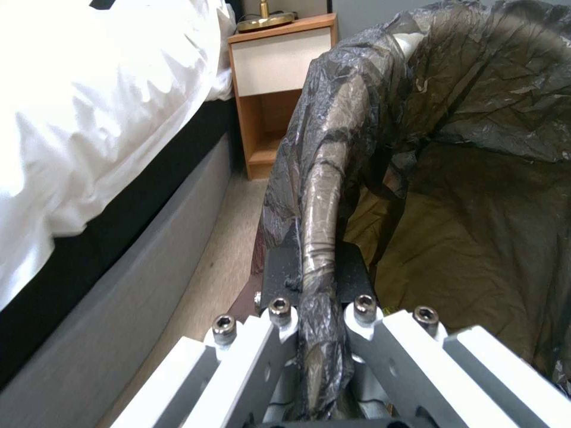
How far are the spot at pixel (56,347) and the spot at pixel (501,30) from each other, in inches?
Answer: 25.4in
Tell me how far it is between the spot at pixel (190,324) and the spot at pixel (118,241). Give it in inches.
Answer: 9.4in
is the camera less than 2in away from the spot at pixel (501,30)
Answer yes or no.
Answer: no
Is the spot at pixel (235,229) at less than 100in from the camera? Answer yes or no.
Answer: yes
